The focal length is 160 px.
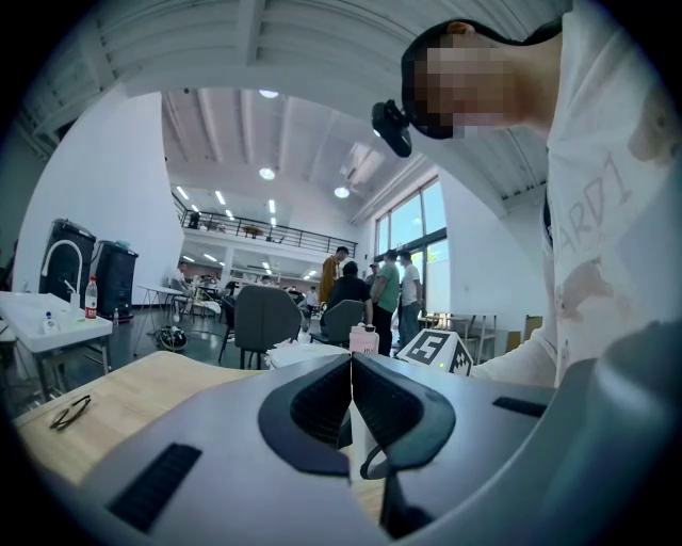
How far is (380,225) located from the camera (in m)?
6.22

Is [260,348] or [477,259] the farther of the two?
[477,259]

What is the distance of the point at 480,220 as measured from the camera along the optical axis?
8.237 feet

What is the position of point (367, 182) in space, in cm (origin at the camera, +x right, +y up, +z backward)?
(76.7, 315.0, -522.0)

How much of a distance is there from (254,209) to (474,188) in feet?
21.77

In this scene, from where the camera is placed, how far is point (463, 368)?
156 mm

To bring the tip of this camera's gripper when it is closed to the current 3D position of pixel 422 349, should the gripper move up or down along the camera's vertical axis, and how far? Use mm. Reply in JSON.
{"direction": "down", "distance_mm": 49}

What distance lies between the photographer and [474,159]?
4.786 ft

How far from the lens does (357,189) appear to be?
5569mm

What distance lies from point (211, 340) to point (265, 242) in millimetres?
3686

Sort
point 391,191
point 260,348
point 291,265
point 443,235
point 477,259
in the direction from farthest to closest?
point 291,265
point 391,191
point 443,235
point 477,259
point 260,348

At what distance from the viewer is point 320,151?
4.20 metres

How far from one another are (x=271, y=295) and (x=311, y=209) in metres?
5.54

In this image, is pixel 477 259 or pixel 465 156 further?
pixel 477 259

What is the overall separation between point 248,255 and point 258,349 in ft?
17.19

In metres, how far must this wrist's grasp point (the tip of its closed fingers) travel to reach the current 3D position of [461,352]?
0.16

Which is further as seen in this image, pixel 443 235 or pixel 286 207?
pixel 286 207

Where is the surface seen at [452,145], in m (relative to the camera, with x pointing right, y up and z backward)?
(1.196, 1.420, -1.326)

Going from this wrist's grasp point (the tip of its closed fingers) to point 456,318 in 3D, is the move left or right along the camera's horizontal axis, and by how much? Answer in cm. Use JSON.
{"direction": "right", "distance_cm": 200.1}

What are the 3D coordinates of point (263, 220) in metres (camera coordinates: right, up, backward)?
(-3.289, 2.110, -5.945)

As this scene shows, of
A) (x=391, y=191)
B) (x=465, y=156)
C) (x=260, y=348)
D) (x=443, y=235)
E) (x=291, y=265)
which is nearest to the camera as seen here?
(x=260, y=348)

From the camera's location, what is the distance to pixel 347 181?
17.338 ft

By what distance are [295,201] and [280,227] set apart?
114.3 centimetres

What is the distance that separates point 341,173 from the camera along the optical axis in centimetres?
481.6

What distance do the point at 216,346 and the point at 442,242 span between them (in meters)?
4.96

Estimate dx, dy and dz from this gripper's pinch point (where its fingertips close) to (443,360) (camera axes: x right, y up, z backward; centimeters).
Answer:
(10.2, -4.5, -4.0)

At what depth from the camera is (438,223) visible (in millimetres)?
3771
